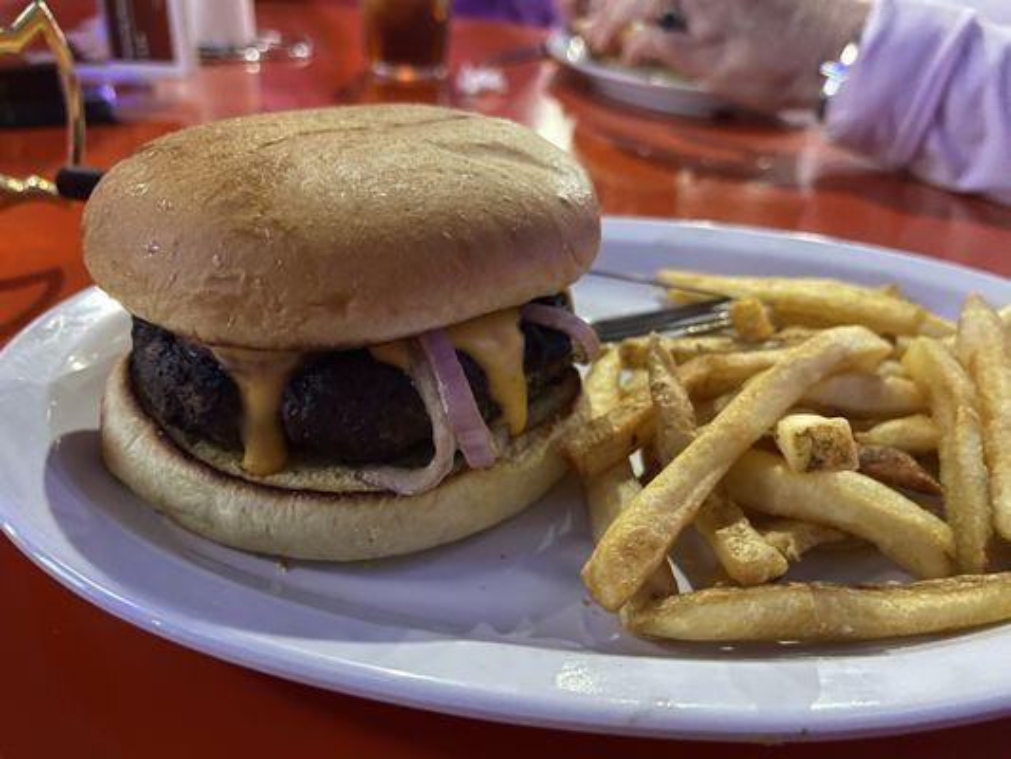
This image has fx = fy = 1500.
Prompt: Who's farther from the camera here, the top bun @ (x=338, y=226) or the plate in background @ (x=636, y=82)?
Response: the plate in background

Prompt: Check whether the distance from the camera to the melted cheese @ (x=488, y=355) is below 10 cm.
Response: no

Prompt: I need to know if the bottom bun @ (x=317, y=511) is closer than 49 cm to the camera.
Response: yes

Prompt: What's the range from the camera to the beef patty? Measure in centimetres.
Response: ~33.3 cm

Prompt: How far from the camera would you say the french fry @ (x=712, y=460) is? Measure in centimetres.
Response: ~33.2 cm

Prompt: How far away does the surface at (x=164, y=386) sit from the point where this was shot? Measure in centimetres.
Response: ~34.5 cm

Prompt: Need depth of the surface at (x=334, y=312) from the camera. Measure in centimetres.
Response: ~32.3 cm

